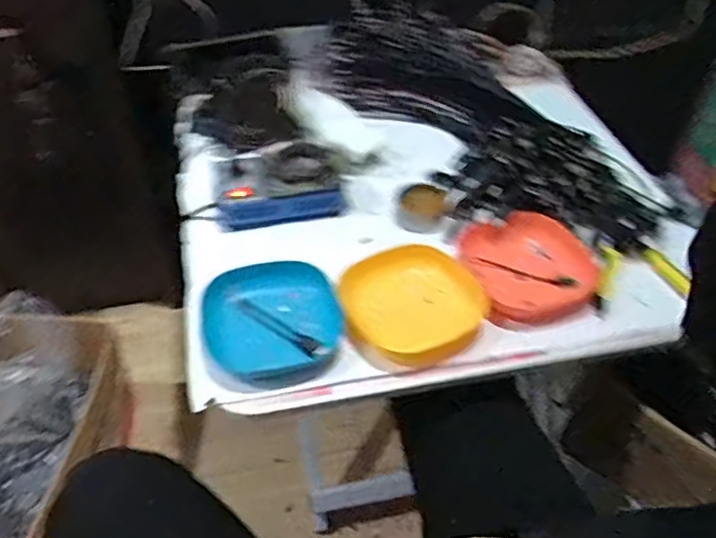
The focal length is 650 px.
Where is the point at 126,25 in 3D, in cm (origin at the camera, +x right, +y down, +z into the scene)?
(-30.3, -31.8, 85.1)

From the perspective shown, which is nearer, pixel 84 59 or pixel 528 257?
pixel 528 257

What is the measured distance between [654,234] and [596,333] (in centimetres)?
17.4

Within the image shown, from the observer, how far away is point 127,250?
3.872 feet

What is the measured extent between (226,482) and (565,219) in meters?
0.71

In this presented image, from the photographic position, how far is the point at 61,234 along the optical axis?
1.14 meters

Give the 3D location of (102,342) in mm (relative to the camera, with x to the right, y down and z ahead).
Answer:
(-400, 115, 1021)

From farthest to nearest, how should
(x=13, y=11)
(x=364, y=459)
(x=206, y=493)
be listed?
(x=364, y=459)
(x=13, y=11)
(x=206, y=493)

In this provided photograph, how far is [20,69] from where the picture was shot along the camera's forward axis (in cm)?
90.4

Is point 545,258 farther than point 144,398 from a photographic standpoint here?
No

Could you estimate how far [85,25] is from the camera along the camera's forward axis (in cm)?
85.6

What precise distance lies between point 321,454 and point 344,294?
516 mm

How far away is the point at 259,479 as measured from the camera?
110.9cm

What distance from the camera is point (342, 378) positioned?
0.63 metres

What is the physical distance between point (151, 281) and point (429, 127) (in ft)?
2.03

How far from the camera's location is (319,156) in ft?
2.61

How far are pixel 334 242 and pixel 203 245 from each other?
15.1 centimetres

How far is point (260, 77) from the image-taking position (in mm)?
838

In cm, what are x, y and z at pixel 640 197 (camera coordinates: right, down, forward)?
(34.9, -8.8, 80.6)

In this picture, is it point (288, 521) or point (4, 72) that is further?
point (288, 521)

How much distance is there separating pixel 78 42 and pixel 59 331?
0.43 meters

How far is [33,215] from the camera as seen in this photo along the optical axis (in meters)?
1.10

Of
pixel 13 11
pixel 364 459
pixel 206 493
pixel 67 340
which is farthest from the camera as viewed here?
pixel 364 459
